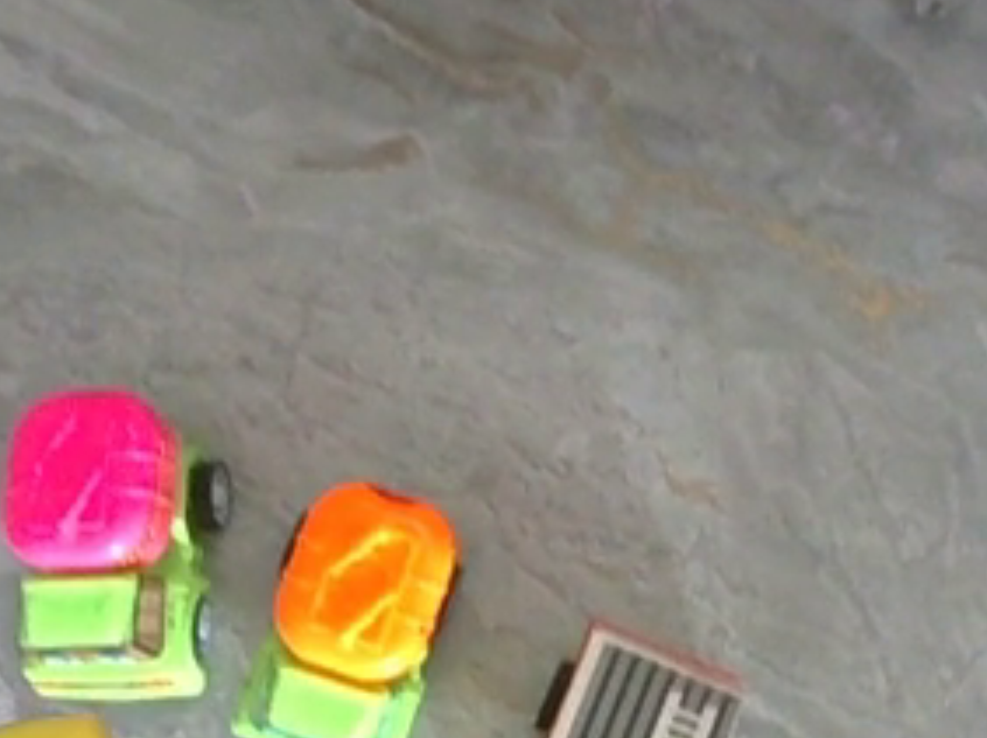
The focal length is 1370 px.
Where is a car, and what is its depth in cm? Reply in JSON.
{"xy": [117, 512], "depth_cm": 21.8}
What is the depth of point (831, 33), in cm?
27.5
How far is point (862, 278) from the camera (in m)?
0.263
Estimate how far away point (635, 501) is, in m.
0.253
